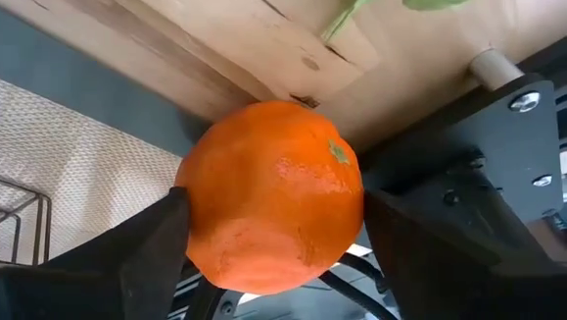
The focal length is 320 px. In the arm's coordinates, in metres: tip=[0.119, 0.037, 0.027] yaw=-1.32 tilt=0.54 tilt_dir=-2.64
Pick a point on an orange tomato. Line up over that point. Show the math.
Orange tomato: pixel (273, 197)
Spot straight below the gripper: (283, 200)
Offset right in the image ≈ -0.005 m
Offset up in the image ≈ 0.015 m
Image right, in the arm's axes = (cos(yaw), sin(yaw)) = (cos(-1.32), sin(-1.32)) = (0.248, -0.969)
Image up, in the arm's axes = (-sin(yaw), cos(yaw)) = (0.969, 0.248)
Move = offset right × image right + offset up × image up = -0.005 × (0.248, -0.969) + 0.015 × (0.969, 0.248) = (0.013, 0.009) m
Target = tip + move = (0.119, 0.037) + (0.013, 0.009) = (0.132, 0.046) m
Length of the move = √(0.013² + 0.009²) = 0.016 m
Lined up before the move (within 0.02 m)? 0.016 < 0.02, so yes
